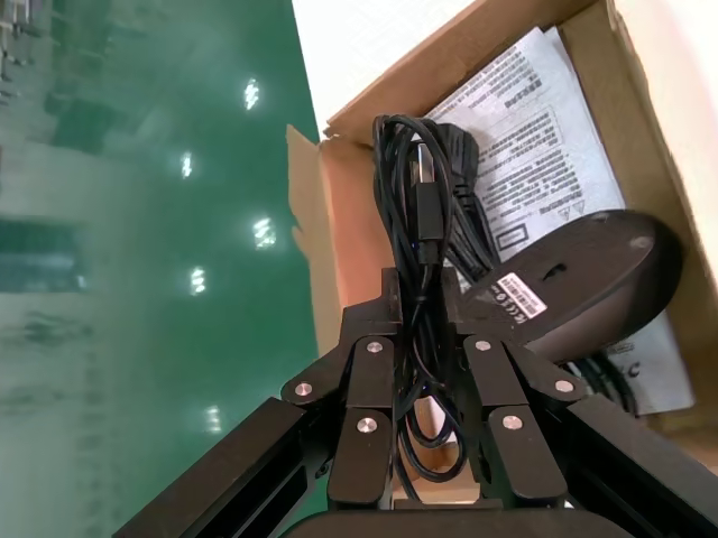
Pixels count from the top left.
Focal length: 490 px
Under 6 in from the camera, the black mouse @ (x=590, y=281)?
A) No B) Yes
A
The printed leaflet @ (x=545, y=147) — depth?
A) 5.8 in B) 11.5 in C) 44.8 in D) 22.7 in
B
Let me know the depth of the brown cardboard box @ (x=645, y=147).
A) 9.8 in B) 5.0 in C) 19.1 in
A
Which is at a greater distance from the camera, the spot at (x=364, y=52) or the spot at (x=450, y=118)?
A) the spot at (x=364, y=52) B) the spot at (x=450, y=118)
A
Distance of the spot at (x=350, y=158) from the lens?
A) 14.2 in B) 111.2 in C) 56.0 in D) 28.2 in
A
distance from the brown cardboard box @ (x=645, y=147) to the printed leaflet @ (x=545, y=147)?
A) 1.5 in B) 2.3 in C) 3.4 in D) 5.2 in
B
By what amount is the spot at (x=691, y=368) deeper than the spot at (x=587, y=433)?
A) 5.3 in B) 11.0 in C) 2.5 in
A
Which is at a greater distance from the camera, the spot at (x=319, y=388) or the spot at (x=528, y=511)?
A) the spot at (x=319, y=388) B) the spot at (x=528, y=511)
A
